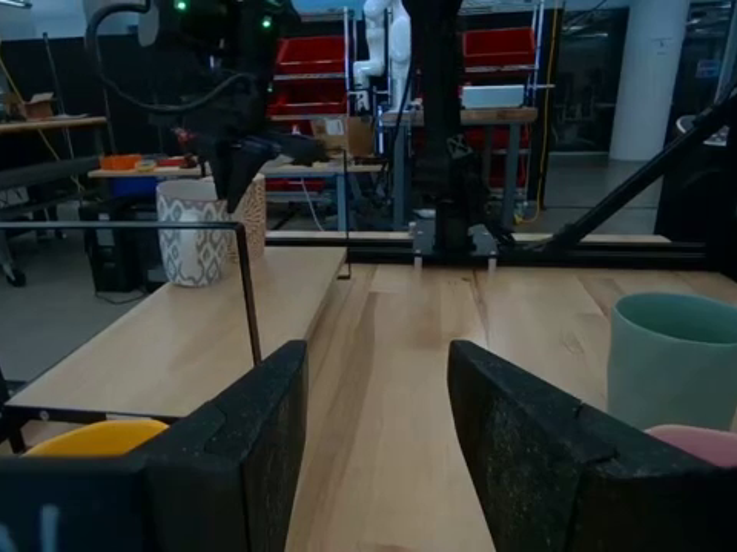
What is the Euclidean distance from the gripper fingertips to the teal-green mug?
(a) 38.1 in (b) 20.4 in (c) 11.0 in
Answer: c
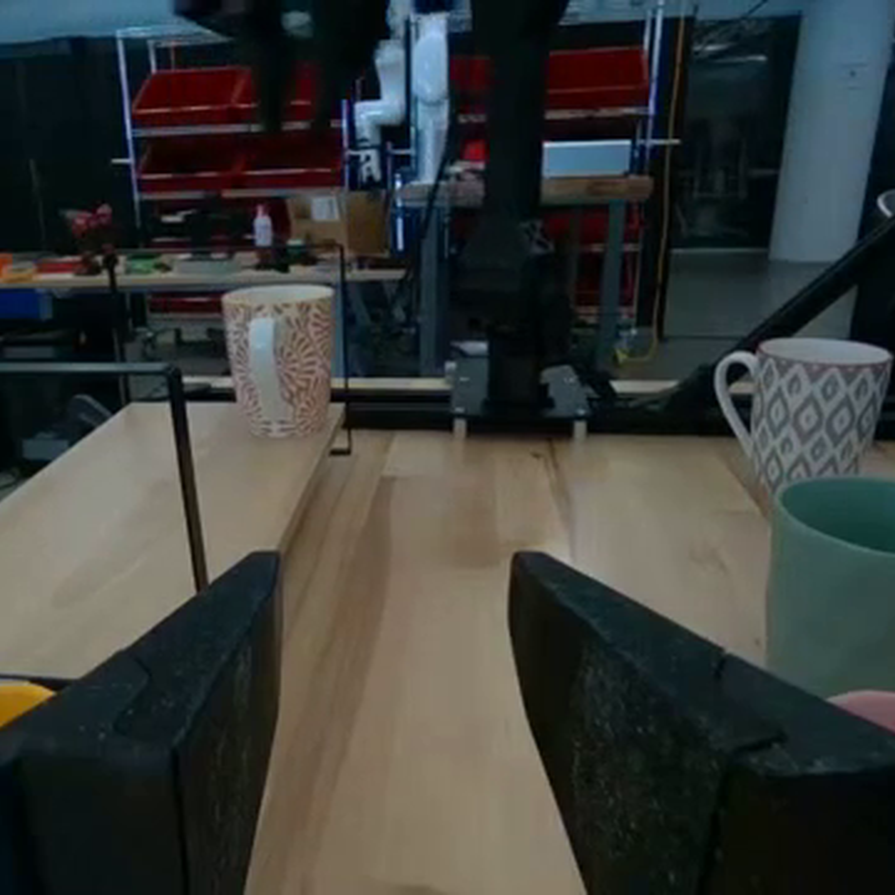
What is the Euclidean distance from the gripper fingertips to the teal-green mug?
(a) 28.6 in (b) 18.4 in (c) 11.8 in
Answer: c
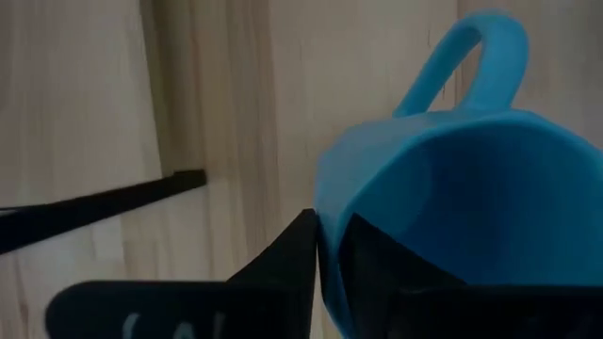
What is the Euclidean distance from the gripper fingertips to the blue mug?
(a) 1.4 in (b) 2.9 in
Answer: b
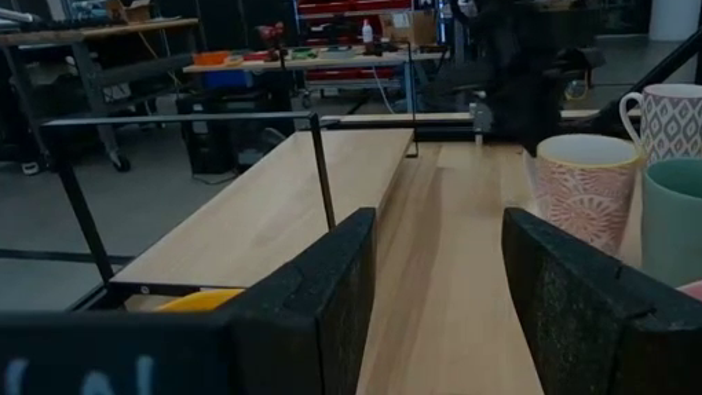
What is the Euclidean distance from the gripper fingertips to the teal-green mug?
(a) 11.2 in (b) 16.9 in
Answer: a
